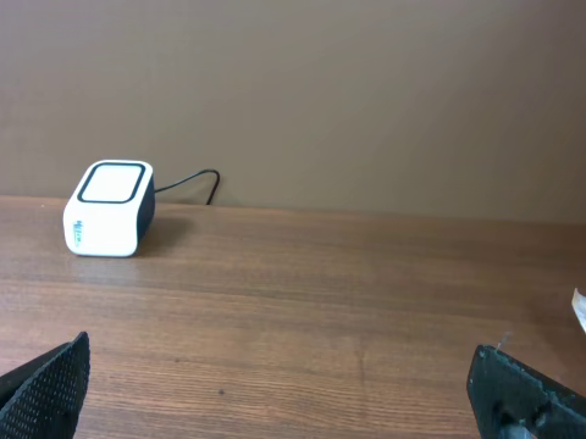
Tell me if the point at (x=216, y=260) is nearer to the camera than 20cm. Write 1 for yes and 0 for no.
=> 0
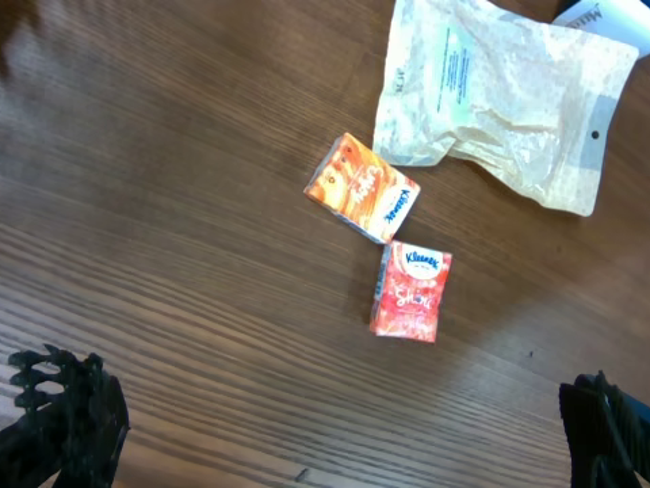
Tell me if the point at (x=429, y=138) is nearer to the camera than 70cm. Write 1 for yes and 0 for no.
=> 1
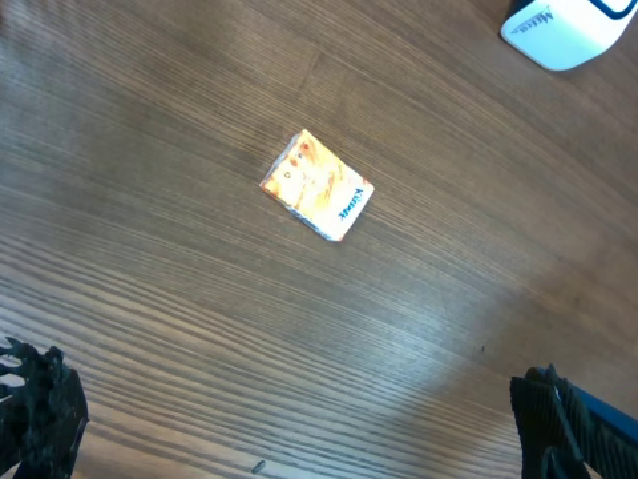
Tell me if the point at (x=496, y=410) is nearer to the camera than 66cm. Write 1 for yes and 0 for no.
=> 1
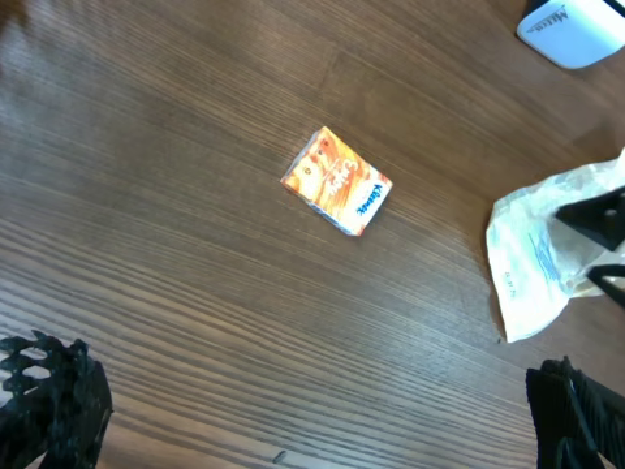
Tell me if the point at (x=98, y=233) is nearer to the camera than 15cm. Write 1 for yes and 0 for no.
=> 0
